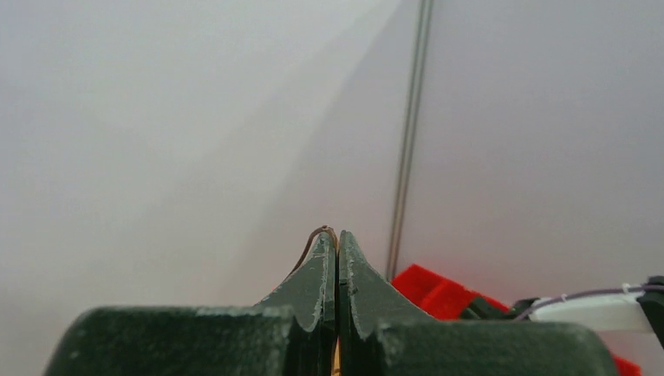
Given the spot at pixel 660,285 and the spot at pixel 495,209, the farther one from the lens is the spot at pixel 495,209.
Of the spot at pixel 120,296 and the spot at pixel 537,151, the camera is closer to the spot at pixel 120,296.
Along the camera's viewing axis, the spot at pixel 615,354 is 0.867 meters out.
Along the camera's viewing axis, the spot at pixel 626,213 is 0.784 meters out.
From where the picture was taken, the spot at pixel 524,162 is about 0.893 meters away.
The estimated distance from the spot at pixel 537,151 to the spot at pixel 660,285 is 0.401 meters.
